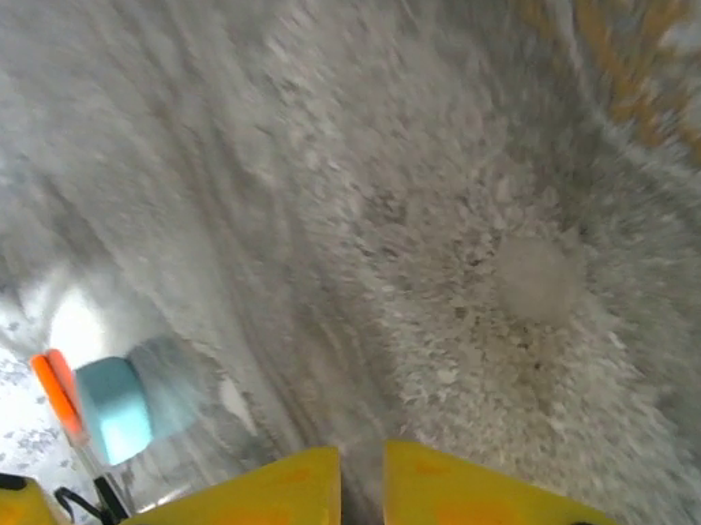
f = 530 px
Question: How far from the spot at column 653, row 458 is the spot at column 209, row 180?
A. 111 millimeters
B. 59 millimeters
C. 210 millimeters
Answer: A

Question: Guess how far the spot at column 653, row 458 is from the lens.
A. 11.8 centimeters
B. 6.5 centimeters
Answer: B

